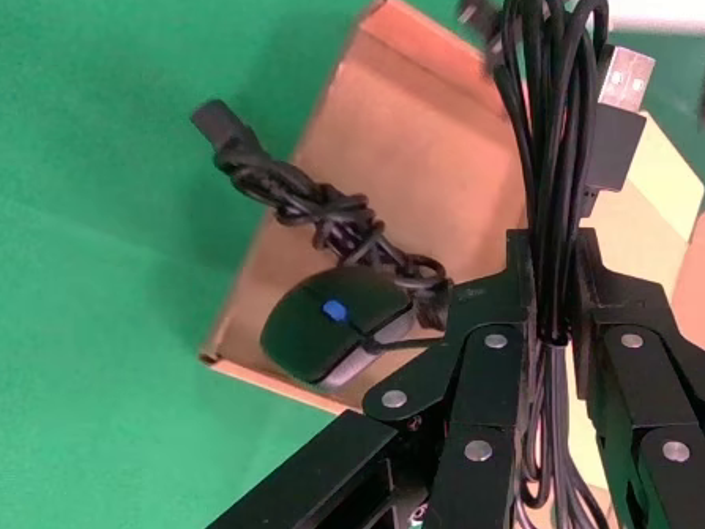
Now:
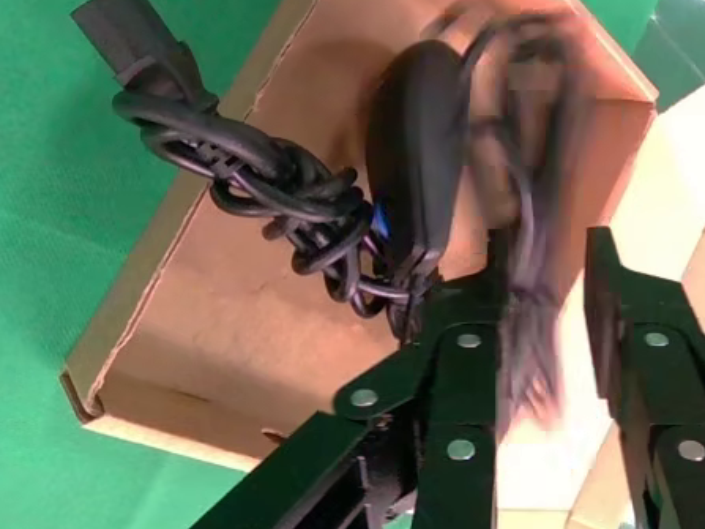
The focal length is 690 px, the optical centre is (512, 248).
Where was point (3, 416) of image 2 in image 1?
[163, 384]
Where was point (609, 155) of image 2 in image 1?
hidden
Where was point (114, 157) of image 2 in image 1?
[221, 212]
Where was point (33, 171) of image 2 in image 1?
[175, 224]
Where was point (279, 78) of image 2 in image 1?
[319, 152]
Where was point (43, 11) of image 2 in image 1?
[177, 130]
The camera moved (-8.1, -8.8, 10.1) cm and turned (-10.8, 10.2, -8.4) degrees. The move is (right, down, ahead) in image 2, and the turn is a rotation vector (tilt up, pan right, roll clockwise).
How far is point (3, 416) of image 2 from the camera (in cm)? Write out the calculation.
In image 1: (163, 384)
Lens distortion: small
With the camera's turn undone = (163, 384) rotated by (10.8, -10.2, 8.4) degrees = (-11, 193)
Shift in y = 193 - 416 = -223 px
Pixels from centre = 193 - 248 = -55 px
Depth = (focal length * move down - pixels from centre * move ahead) / shift = (690 * (-8.8) - (-55) * 10.1) / (-223) = (-6072 - (-555.5)) / (-223) = -5516.5 / (-223) = 24.7 cm
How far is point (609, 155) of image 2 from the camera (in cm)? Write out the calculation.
In image 1: hidden, so can't triangulate
Estimated depth: about 34.5 cm
